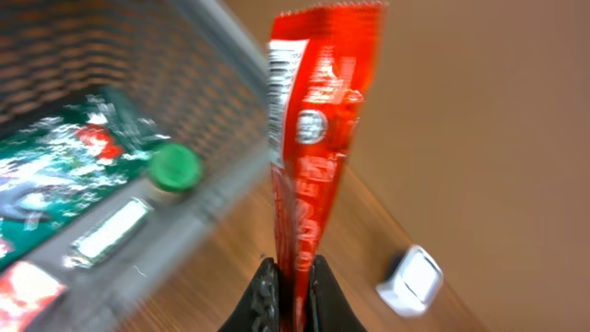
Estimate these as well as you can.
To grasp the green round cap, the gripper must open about 6.5 centimetres.
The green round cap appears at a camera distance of 40.5 centimetres.
